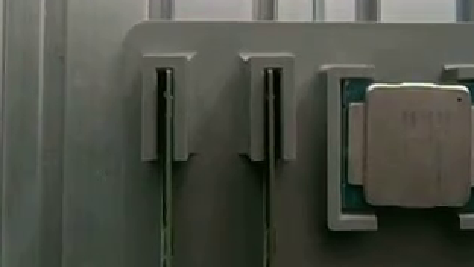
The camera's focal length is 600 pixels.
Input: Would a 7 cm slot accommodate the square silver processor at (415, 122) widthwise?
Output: yes
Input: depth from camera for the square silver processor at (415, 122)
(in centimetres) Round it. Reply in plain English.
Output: Around 21 cm.
